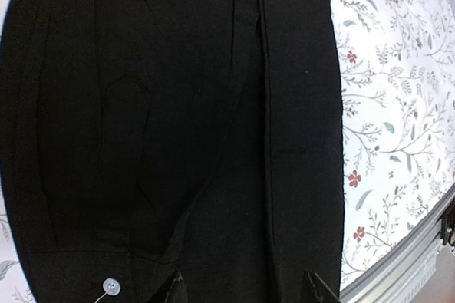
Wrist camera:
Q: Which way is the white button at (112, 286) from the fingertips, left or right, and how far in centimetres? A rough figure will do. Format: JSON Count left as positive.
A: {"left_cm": 8}
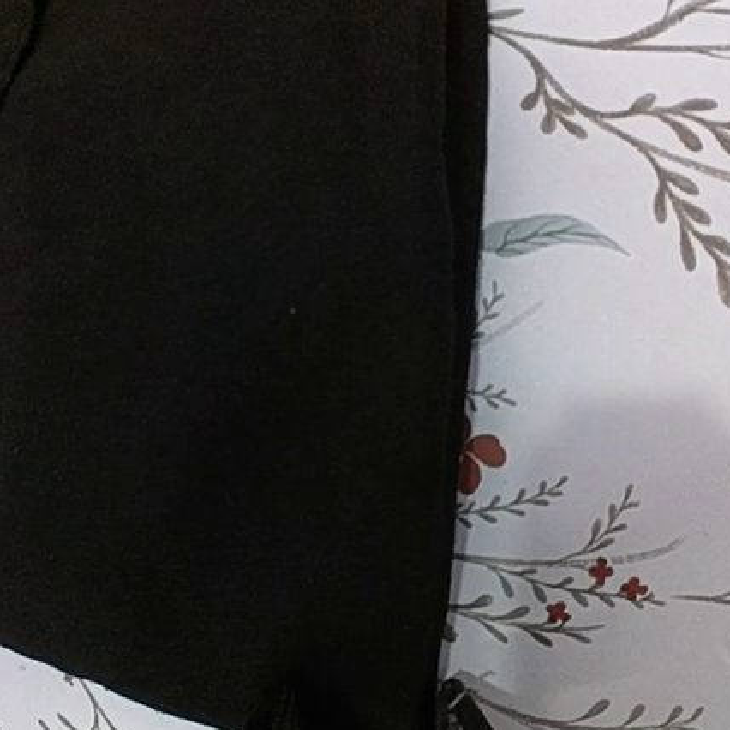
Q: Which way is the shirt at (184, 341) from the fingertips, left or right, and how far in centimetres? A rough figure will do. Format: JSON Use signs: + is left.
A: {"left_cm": 4}
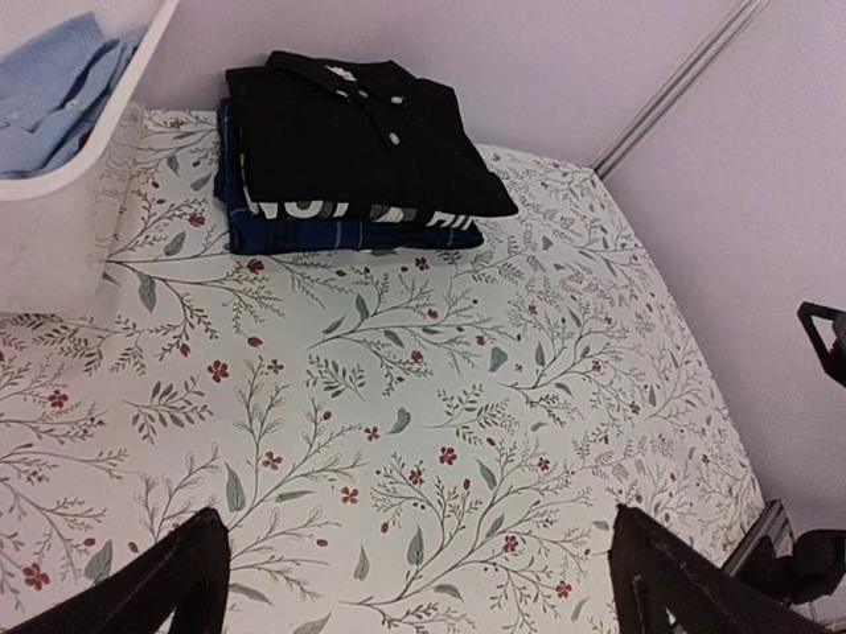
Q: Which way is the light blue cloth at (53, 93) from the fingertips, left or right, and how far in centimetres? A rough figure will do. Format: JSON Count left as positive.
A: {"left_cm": 31}
